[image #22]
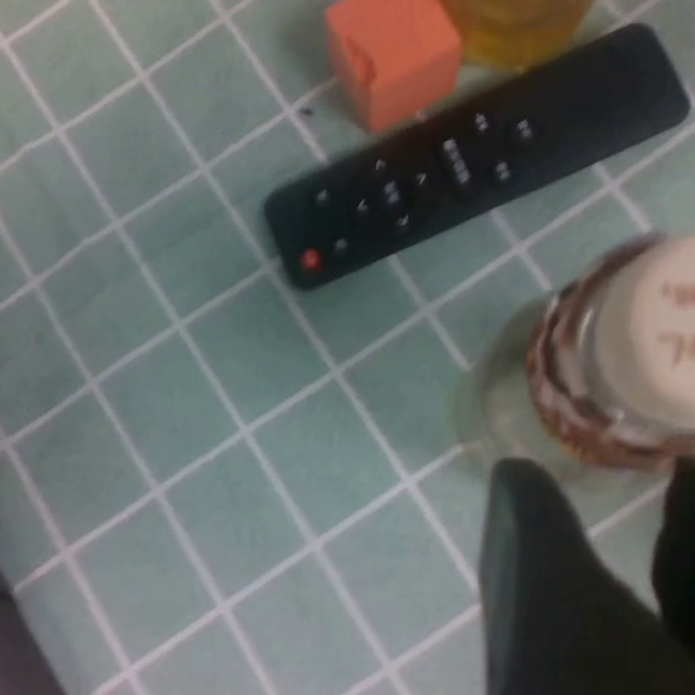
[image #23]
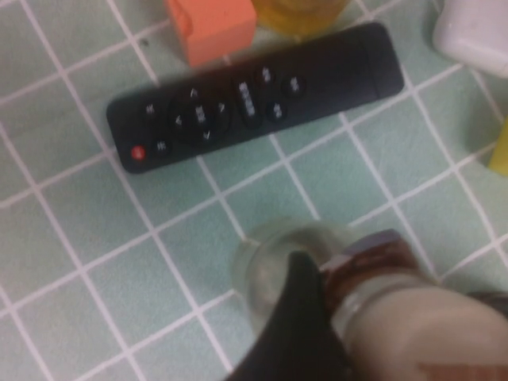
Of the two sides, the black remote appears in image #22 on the right.
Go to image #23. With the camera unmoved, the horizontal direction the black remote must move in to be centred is right.
